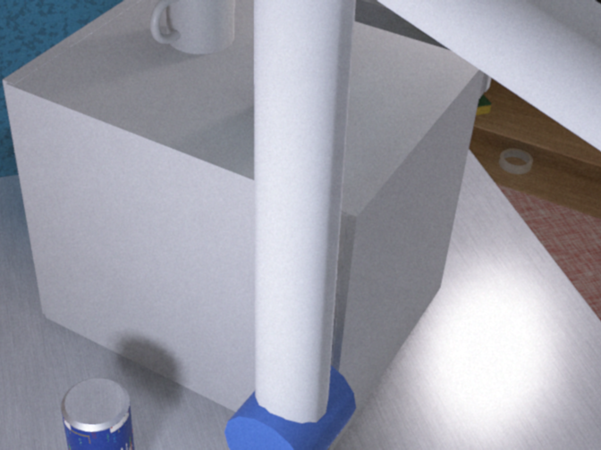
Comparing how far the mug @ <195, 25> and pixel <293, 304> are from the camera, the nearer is pixel <293, 304>.
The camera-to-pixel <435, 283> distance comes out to 122.0 cm.
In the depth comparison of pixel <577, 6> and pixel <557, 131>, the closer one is pixel <577, 6>.
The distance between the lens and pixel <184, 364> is 108.8 cm.
